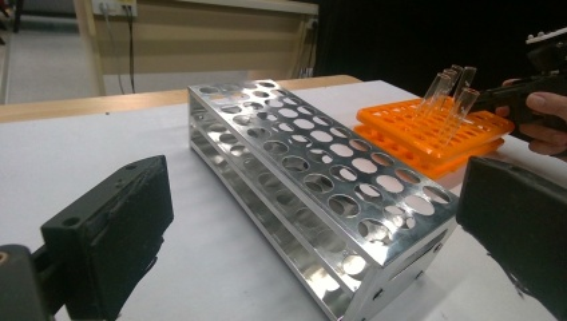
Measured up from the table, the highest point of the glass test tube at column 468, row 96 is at one hundred fourteen millimetres.
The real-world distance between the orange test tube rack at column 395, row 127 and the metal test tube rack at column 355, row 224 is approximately two hundred thirty-two millimetres.
